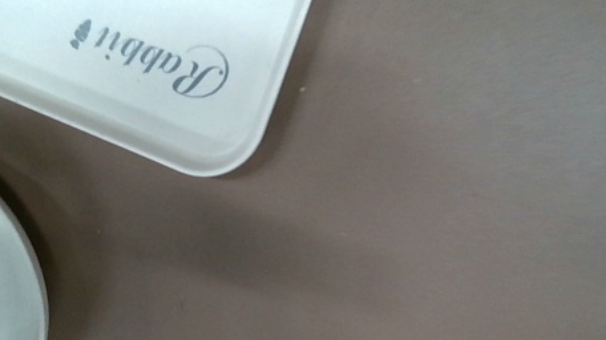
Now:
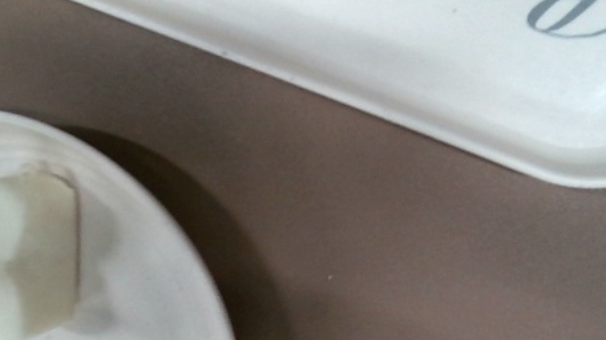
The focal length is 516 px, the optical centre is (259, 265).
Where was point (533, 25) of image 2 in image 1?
[176, 90]
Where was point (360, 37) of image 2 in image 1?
[93, 93]
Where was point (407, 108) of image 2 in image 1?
[120, 133]
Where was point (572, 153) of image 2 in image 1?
[203, 158]
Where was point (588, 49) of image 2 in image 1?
[203, 104]
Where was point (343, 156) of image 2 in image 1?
[95, 159]
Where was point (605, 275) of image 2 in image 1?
[235, 225]
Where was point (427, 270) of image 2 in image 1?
[148, 225]
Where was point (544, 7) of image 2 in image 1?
[179, 81]
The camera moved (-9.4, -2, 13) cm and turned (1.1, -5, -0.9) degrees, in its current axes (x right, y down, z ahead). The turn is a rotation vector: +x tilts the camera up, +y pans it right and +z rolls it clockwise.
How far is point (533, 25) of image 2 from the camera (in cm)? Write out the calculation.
In image 1: (176, 90)
Lens distortion: small
With the camera's turn undone = (176, 90) rotated by (-1.1, 5, 0.9) degrees = (225, 102)
Shift in x = 225 − 533 = -308 px
Pixels from centre = 225 − 259 = -34 px
Depth = (focal length × move right − pixels from centre × move ahead) / shift = (516 × (-9.4) − (-34) × 13) / (-308) = (-4850.4 − (-442)) / (-308) = -4408.4 / (-308) = 14.3 cm
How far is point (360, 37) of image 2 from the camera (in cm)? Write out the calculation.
In image 1: (93, 93)
Lens distortion: small
With the camera's turn undone = (93, 93) rotated by (-1.1, 5, 0.9) degrees = (145, 106)
Shift in x = 145 − 360 = -215 px
Pixels from centre = 145 − 259 = -114 px
Depth = (focal length × move right − pixels from centre × move ahead) / shift = (516 × (-9.4) − (-114) × 13) / (-215) = (-4850.4 − (-1482)) / (-215) = -3368.4 / (-215) = 15.7 cm
